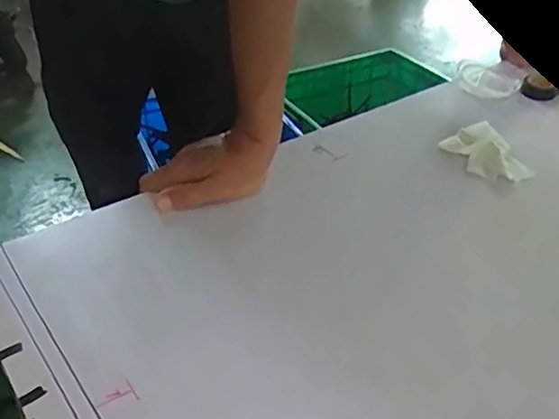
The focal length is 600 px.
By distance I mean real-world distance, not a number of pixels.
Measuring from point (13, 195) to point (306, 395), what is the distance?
1.385 m

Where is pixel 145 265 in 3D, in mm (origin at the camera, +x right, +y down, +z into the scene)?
(-123, 51, 550)

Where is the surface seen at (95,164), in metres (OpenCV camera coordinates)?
(-0.378, -0.091, 1.222)

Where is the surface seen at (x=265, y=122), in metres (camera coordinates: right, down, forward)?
(-0.014, -0.090, 0.614)

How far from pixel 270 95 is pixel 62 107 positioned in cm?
60.7

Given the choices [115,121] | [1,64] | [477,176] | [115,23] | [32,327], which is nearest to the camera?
[32,327]

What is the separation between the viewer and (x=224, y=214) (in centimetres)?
59.8

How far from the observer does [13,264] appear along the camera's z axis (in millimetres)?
525

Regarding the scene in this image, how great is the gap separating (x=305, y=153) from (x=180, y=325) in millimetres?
264

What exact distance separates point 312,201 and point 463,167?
18.9cm

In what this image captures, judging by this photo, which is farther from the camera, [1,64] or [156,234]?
[1,64]

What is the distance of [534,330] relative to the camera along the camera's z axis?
53.4 cm

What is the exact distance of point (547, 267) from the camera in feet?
1.850

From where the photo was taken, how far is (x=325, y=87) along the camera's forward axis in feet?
6.189

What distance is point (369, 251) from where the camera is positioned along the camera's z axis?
0.572m

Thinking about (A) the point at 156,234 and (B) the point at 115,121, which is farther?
(B) the point at 115,121

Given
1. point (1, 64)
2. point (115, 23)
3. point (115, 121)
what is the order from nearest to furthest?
point (115, 23) < point (115, 121) < point (1, 64)

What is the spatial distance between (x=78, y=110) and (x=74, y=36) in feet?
0.448

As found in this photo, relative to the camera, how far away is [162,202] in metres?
0.592

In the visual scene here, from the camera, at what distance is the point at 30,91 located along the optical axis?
2.210 meters

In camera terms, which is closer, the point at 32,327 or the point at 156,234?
the point at 32,327

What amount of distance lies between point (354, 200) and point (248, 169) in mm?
115

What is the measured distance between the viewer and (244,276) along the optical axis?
1.788 feet
